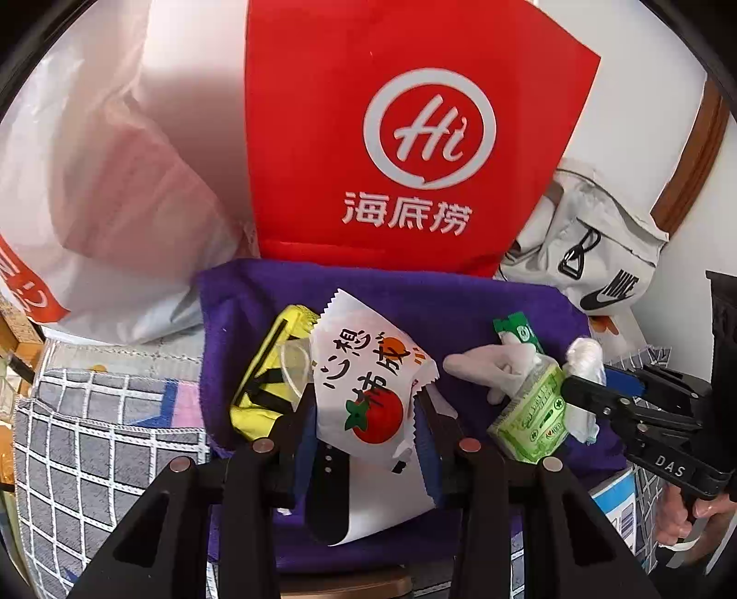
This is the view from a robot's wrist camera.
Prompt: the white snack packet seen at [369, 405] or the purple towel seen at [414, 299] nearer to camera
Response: Looks like the white snack packet.

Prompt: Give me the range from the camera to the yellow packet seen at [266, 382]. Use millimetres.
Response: About 173mm from the camera.

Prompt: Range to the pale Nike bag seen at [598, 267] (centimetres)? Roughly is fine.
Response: I'd say 24cm.

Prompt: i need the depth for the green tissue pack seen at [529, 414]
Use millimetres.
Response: About 170mm.

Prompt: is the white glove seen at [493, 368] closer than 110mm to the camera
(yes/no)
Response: no

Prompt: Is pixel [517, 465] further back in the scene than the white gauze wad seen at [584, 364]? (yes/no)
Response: no

